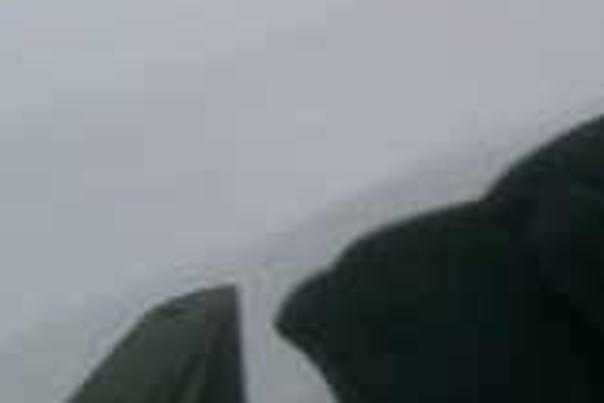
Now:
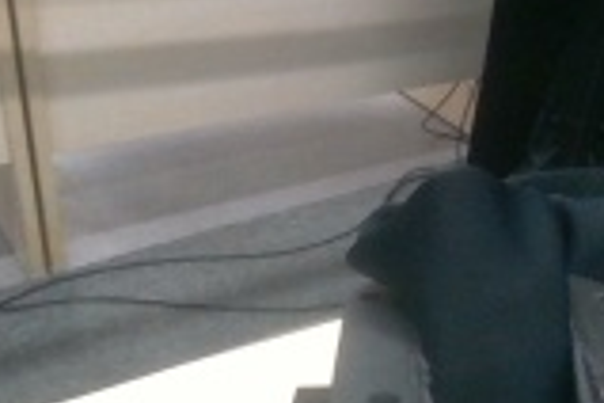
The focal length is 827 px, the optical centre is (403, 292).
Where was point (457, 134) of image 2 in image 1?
out of view
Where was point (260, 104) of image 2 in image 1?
out of view
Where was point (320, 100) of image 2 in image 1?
out of view
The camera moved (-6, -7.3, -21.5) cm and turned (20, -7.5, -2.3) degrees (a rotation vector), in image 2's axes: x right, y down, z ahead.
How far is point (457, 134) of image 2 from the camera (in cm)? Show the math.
In image 1: out of view, so can't triangulate
Estimated depth ≈ 222.6 cm
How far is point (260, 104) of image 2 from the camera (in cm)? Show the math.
In image 1: out of view, so can't triangulate
Estimated depth ≈ 159.7 cm
